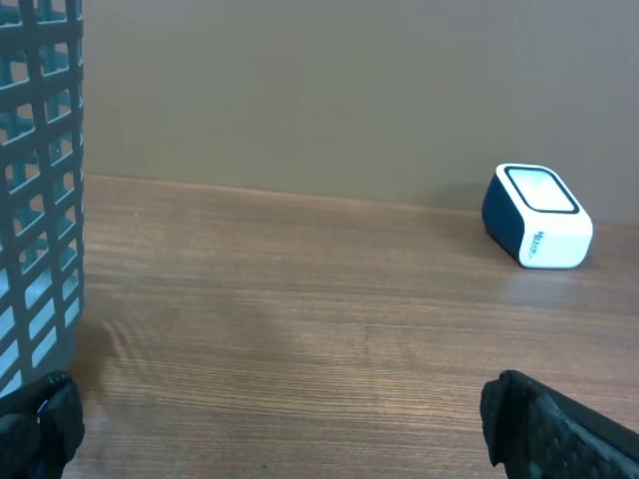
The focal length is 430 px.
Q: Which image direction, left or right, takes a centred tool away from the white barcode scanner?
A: left
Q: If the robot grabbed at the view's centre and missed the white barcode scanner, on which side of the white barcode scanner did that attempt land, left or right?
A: left
